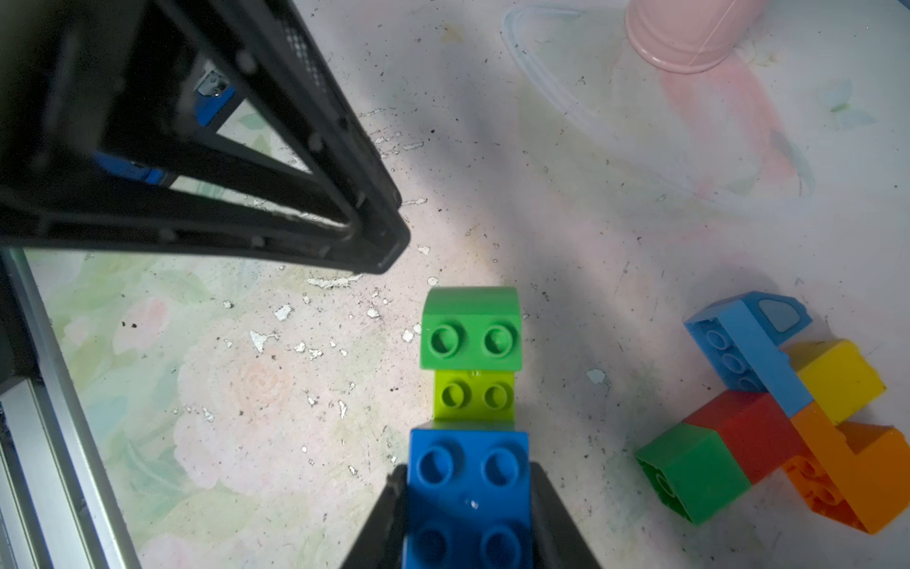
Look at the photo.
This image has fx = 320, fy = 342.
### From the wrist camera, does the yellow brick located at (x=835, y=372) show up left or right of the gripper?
right

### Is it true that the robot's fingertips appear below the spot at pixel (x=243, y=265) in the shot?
Yes.

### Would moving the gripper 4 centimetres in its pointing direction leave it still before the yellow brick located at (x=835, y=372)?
Yes.

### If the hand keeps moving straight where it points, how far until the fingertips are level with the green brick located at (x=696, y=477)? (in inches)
2.2

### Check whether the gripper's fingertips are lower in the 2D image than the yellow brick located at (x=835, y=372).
Yes.

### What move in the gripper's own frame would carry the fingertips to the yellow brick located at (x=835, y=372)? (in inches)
right by 8.7; down by 1.4; forward by 3.5

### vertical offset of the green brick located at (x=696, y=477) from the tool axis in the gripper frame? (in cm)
down by 7.6

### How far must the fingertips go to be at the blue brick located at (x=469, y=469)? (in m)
0.017

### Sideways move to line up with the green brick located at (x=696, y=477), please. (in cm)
right by 13.0

